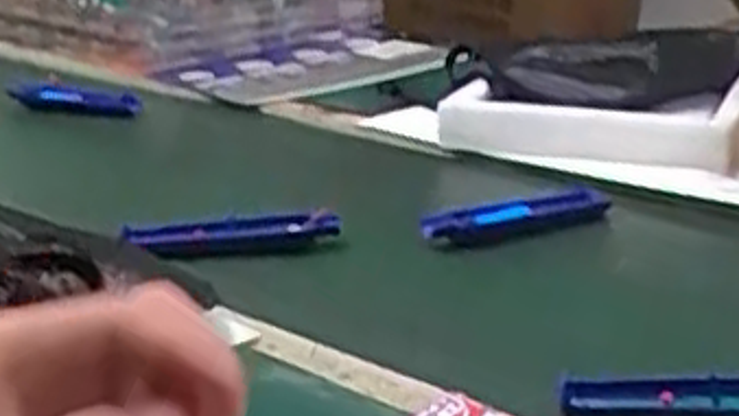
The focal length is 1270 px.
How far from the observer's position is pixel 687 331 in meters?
0.981

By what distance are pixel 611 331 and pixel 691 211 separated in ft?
0.657

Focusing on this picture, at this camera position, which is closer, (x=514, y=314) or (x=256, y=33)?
(x=514, y=314)

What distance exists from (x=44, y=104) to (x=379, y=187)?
0.583 m

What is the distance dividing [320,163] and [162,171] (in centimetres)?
25.1

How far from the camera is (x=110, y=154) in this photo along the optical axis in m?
1.642

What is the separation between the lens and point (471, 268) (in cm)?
111.6

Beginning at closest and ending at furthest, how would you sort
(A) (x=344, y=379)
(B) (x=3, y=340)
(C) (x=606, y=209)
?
(B) (x=3, y=340) → (A) (x=344, y=379) → (C) (x=606, y=209)

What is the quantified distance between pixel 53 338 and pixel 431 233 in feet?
2.288

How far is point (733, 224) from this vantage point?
43.59 inches

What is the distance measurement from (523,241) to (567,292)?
8.2 cm

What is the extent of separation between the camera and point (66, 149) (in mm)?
1657

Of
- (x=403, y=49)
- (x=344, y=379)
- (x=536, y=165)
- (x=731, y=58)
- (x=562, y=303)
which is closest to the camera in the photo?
(x=344, y=379)

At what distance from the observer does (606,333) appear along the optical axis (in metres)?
1.011

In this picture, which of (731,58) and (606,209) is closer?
(606,209)

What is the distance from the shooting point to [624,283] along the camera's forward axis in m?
1.012

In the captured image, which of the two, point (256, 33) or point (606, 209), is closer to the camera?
point (606, 209)

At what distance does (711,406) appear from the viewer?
0.730m

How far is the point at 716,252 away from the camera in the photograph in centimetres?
107.9

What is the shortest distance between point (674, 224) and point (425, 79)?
0.528 metres

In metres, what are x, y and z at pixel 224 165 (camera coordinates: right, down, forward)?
(-0.174, -0.051, 1.548)

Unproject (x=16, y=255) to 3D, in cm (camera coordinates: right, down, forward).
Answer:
(-22.4, 3.0, 82.9)

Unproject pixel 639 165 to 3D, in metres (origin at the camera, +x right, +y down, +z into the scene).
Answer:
(0.258, -0.041, 1.203)
